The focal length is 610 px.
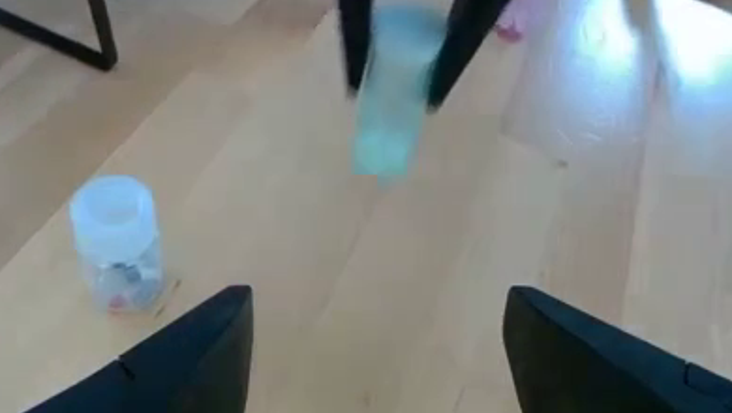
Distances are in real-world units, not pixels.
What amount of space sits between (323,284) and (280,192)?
0.06 metres

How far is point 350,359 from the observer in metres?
0.28

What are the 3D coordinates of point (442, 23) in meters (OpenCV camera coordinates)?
(0.024, -0.059, 0.198)

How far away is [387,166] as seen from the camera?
23.8 centimetres

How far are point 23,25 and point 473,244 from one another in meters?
0.30

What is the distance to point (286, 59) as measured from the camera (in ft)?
1.30

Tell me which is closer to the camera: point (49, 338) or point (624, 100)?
point (49, 338)

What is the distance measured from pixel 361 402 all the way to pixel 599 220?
18.7cm

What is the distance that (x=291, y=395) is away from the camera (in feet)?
0.86

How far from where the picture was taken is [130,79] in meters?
0.36

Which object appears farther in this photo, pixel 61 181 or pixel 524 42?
pixel 524 42

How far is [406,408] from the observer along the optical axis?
27.0 centimetres

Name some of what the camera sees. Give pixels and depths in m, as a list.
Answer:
- white-capped bottle (117, 241): 0.229 m
- held bottle (387, 98): 0.208 m

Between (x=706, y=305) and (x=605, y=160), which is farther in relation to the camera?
(x=605, y=160)

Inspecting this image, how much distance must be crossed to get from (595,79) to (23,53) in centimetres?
38.4

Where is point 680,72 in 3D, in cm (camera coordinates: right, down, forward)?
(23.7, -10.2, 47.8)

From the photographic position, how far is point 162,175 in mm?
319

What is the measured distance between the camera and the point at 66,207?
0.29m
